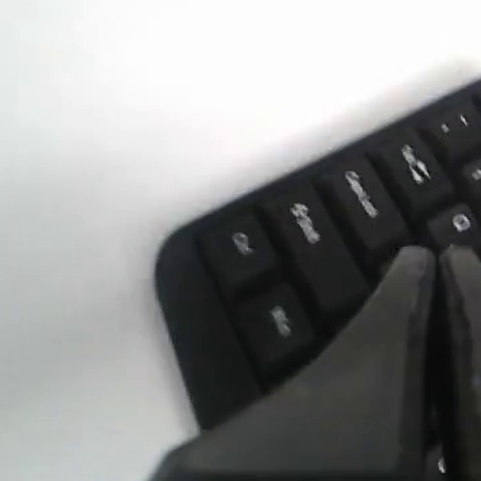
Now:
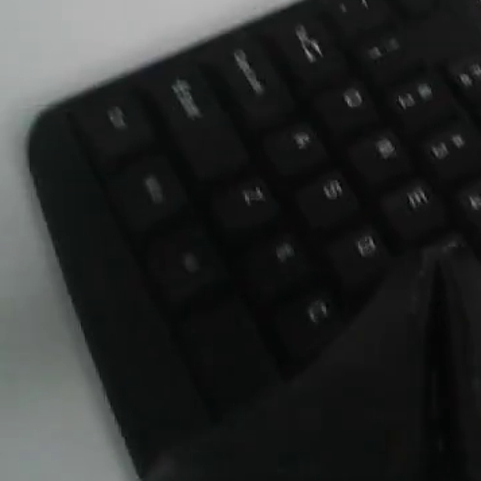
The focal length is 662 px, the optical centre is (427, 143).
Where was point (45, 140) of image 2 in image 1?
[171, 264]
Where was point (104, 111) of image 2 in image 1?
[229, 236]
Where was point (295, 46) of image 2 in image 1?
[403, 167]
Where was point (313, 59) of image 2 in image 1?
[420, 181]
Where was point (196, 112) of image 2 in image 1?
[315, 237]
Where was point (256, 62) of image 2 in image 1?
[368, 184]
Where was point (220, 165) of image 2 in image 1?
[339, 291]
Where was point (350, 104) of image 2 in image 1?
[459, 228]
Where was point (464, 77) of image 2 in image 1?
out of view
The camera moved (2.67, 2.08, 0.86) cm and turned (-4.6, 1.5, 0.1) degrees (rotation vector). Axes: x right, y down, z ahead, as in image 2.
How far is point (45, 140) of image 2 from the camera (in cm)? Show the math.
Same point in image 1: (171, 264)
Lens distortion: small
With the camera's turn undone = (171, 264) rotated by (4.6, -1.5, -0.1) degrees = (154, 211)
Disparity in x = 154 - 45 = 109 px
Pixels from centre = 154 - 427 = -273 px
Depth = (focal length × move right - pixels from centre × move ahead) / disparity = (662 × 2.67 - (-273) × 0.86) / 109 = (1767.54 - (-234.78)) / 109 = 2002.32 / 109 = 18.4 cm
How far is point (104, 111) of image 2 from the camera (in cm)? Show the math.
Same point in image 1: (229, 236)
Lens distortion: small
With the camera's turn undone = (229, 236) rotated by (4.6, -1.5, -0.1) degrees = (212, 183)
Disparity in x = 212 - 104 = 108 px
Pixels from centre = 212 - 427 = -215 px
Depth = (focal length × move right - pixels from centre × move ahead) / disparity = (662 × 2.67 - (-215) × 0.86) / 108 = (1767.54 - (-184.9)) / 108 = 1952.44 / 108 = 18.1 cm
